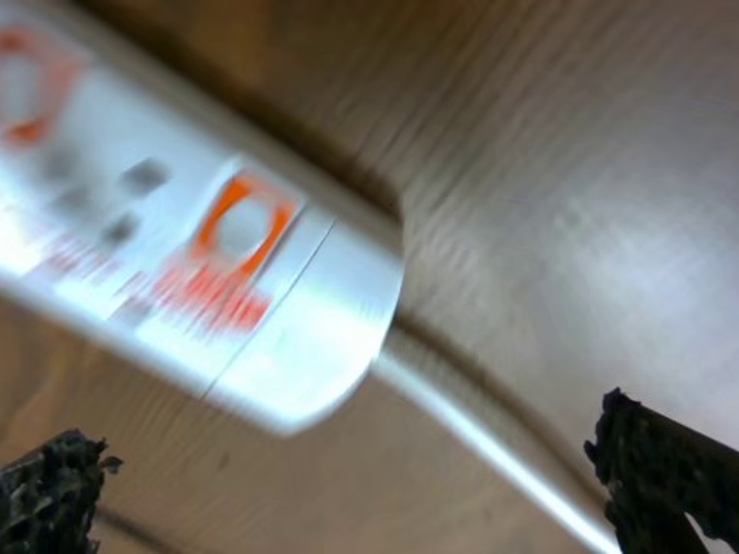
The surface at (36, 397) has a depth from the camera of 0.196 metres.
The surface at (573, 54) has a depth from the camera of 0.106 metres.
Measured from the camera, the surface at (37, 362) is 0.183 metres away.
Compared with the surface at (621, 428), the surface at (205, 273) is farther from the lens by 0.028 metres.
